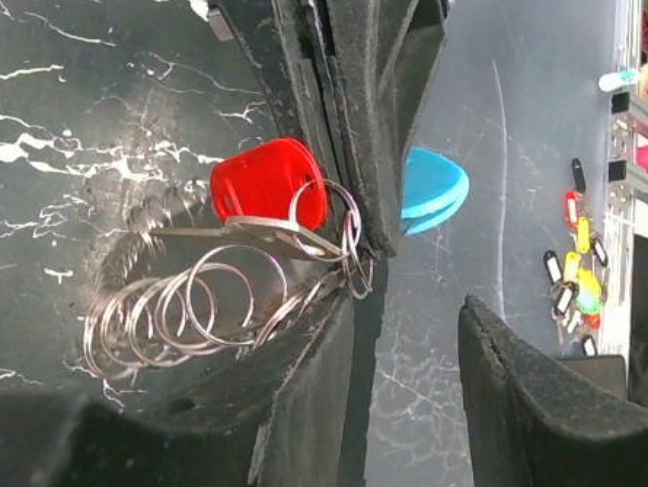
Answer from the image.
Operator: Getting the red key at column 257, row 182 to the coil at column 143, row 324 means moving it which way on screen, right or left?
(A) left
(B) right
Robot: (A)
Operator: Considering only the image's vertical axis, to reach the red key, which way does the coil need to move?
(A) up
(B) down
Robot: (A)
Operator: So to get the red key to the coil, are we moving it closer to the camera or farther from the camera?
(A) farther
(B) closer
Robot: (A)
